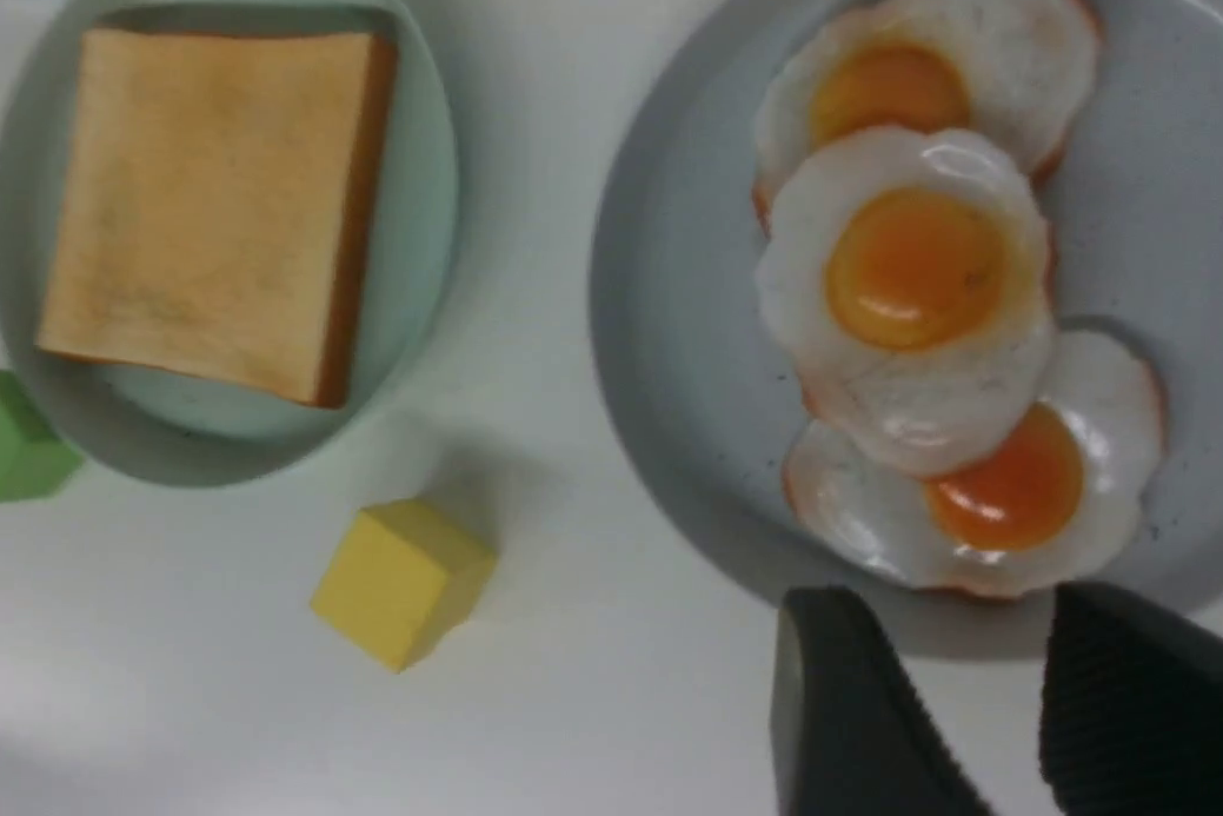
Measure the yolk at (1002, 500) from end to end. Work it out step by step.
Real size ~ 3.6 cm
Edges: (954, 537), (1076, 446)
Size in pixels = sqrt((1076 - 954)**2 + (537 - 446)**2) = 152 px
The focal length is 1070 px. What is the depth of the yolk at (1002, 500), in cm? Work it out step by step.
Depth = focal length * real size / size in pixels = 1070 * 3.6 / 152 = 25.3 cm
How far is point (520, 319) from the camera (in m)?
0.325
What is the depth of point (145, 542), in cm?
38.1
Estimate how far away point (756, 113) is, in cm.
29.1
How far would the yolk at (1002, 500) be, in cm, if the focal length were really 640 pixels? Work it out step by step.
Depth = focal length * real size / size in pixels = 640 * 3.6 / 152 = 15.2 cm
